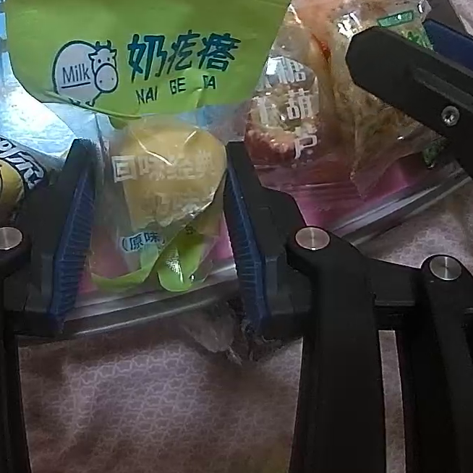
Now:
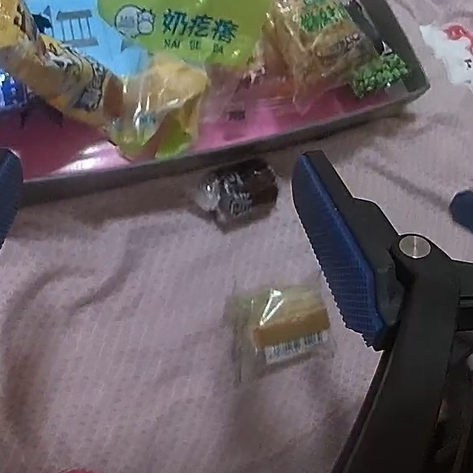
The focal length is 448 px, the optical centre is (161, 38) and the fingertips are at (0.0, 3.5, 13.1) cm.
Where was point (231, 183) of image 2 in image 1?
[254, 323]
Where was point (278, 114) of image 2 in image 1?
[331, 203]
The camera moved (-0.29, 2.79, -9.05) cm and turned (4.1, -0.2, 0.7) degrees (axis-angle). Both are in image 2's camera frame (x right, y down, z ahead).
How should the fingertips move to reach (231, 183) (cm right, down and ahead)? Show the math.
Same point in image 1: (254, 323)
Lens distortion: too large to triangulate
Depth ≈ 20.1 cm
Right of the camera ≈ 3.3 cm
Down from the camera ≈ 6.8 cm
From the fingertips = (right, down, depth) - fingertips = (3.3, 6.8, 20.1) - (0.0, 3.5, 13.1) = (3.3, 3.3, 7.0) cm
Between the fingers? no
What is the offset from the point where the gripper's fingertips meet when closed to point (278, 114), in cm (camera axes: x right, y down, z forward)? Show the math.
Same point in image 1: (331, 203)
Lens distortion: significant, but it mostly cancels in the depth
Without the rotation = (331, 203) rotated by (-4.1, 0.2, -0.7) degrees = (340, 239)
Parallax in y = 239 - 114 = 125 px
Pixels from centre = 239 - 38 = 201 px
Depth = (focal length × move down - pixels from centre × move ahead) / parallax = (448 × 2.79 - 201 × (-9.05)) / 125 = (1249.92 - (-1819.05)) / 125 = 3068.97 / 125 = 24.6 cm
Right of the camera ≈ 6.7 cm
Down from the camera ≈ 4.3 cm
From the fingertips = (right, down, depth) - fingertips = (6.7, 4.3, 24.6) - (0.0, 3.5, 13.1) = (6.7, 0.8, 11.5) cm
Between the fingers? no
